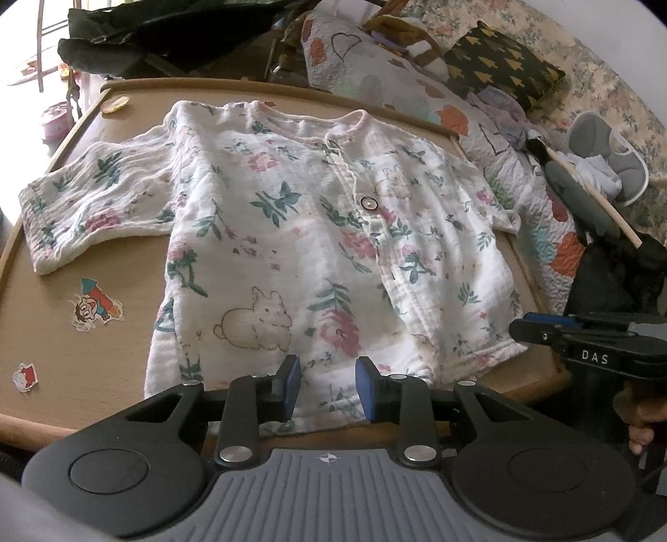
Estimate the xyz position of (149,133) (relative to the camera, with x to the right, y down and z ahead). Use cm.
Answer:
(-16.2, -14.1, 22.4)

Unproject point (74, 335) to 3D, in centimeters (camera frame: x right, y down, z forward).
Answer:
(-14.8, 2.7, 13.6)

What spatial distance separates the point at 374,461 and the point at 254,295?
13.4 cm

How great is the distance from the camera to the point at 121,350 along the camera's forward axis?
5.67 inches

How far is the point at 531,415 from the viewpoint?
0.068m

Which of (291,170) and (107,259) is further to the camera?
(291,170)

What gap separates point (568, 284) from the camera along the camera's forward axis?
58.2 centimetres

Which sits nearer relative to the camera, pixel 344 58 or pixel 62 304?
pixel 62 304

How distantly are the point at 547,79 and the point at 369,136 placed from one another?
99.1cm

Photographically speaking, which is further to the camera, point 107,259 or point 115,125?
point 115,125

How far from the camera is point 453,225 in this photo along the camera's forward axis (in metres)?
0.276

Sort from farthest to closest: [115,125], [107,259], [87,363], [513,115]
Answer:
[513,115] → [115,125] → [107,259] → [87,363]

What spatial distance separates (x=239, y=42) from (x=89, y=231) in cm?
70.5

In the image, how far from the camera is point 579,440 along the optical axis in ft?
0.170

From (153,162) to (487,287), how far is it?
0.294 metres

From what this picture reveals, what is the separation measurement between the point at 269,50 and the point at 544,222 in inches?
47.57

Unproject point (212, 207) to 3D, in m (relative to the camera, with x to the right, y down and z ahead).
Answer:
(-0.071, -0.049, 0.176)

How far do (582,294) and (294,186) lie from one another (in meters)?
0.692

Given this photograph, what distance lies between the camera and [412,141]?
336 mm

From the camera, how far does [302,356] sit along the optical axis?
0.174m

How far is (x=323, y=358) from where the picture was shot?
0.583 feet

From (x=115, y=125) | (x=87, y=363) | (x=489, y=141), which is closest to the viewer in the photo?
(x=87, y=363)

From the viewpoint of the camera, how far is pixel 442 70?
2.797ft
